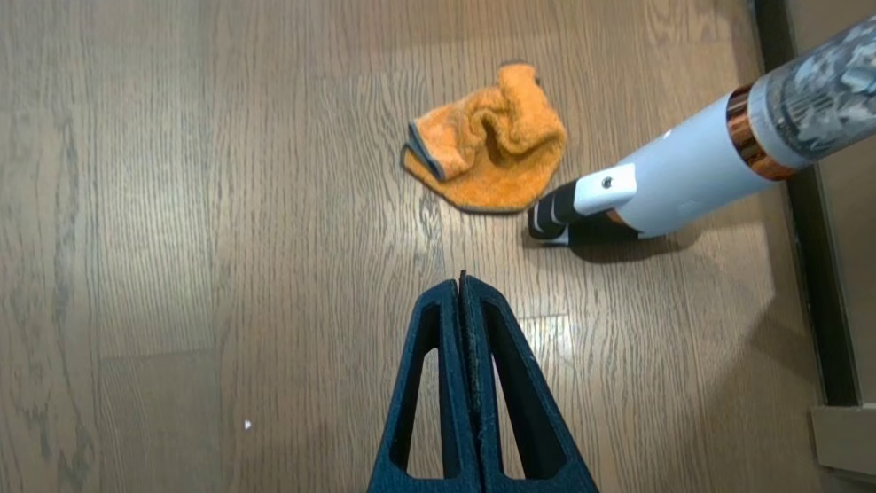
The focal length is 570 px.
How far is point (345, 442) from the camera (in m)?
0.596
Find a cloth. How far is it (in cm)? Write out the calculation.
Position in the image: (488, 140)
Endpoints: (430, 189), (556, 111)
Apparent size = √((556 − 430)² + (189 − 111)²) = 148 px
Real size ≈ 15.2 cm
Distance = focal length × real size ÷ apparent size = 570 × 15.2 ÷ 148 = 58.5 cm
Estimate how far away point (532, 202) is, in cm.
62.1
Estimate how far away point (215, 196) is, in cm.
63.6
